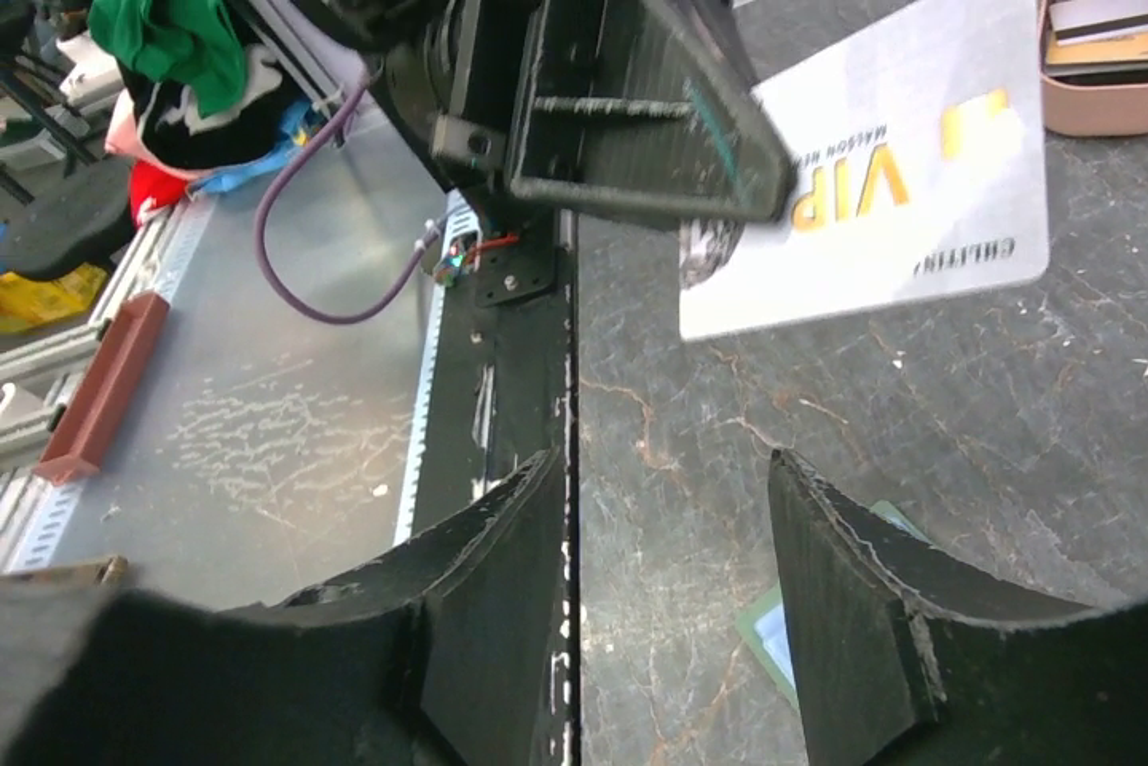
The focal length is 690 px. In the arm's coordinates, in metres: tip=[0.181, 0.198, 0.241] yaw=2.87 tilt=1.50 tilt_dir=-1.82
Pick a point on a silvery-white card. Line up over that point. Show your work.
Silvery-white card: at (908, 110)
Going straight down, the gripper lands at: (812, 684)
Gap right in the picture ≈ 0.059 m
Gap up in the picture ≈ 0.037 m
Picture right, in the arm's axes = (cos(yaw), sin(yaw)) = (cos(2.87), sin(2.87)) = (-0.963, 0.268)
Picture up, in the arm's axes = (-sin(yaw), cos(yaw)) = (-0.268, -0.963)
Move = gap right · picture right + gap up · picture up = 0.059 · (-0.963, 0.268) + 0.037 · (-0.268, -0.963) = (-0.067, -0.020) m
Target = tip + move = (0.181, 0.198) + (-0.067, -0.020) = (0.114, 0.178) m
Distance to move = √((-0.067)² + (-0.020)²) = 0.070 m
Lined up before moving (within 0.02 m)? 0.070 ≥ 0.02, so no
